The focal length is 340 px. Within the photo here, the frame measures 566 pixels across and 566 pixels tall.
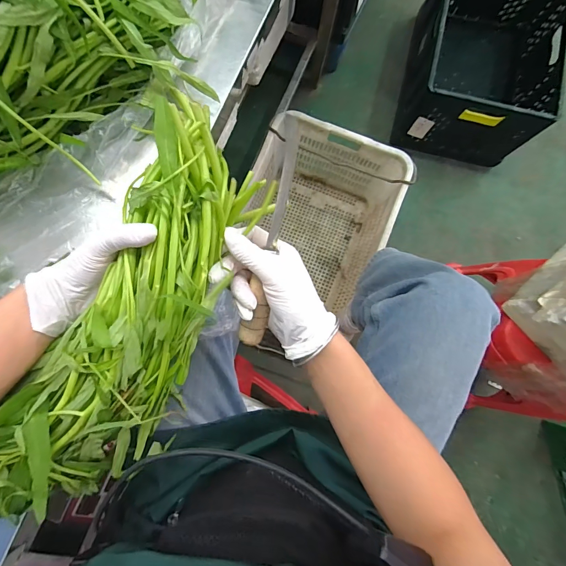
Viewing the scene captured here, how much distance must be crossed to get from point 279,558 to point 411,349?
253 millimetres

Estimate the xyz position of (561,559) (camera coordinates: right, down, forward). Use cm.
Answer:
(82.4, 81.9, 109.8)

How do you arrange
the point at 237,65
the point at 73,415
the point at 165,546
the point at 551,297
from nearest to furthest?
the point at 73,415, the point at 165,546, the point at 237,65, the point at 551,297

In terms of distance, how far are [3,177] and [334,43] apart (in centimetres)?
118.0

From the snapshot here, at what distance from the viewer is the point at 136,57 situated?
311 mm

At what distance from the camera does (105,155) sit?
0.35 meters

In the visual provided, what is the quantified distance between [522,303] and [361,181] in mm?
638

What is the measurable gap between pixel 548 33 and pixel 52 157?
62.50 inches

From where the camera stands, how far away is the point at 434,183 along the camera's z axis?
1.26 m

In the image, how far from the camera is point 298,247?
4.066 feet

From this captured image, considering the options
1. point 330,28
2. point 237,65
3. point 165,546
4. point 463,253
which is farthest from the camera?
point 463,253

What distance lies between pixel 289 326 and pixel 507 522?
1259 mm

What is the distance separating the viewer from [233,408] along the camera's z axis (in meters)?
0.45

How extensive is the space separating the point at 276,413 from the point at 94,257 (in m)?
0.30

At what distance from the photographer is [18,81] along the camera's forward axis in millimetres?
288

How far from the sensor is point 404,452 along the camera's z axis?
0.30 m

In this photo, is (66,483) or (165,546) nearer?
(66,483)

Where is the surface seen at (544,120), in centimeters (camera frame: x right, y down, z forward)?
(78.1, -49.0, 104.1)

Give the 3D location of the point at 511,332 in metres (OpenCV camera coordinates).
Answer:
(0.457, 0.096, 0.715)

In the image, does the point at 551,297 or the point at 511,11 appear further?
the point at 511,11

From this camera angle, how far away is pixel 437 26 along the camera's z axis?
3.519ft

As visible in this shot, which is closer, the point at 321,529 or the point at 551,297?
the point at 321,529

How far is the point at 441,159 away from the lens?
1.28 meters
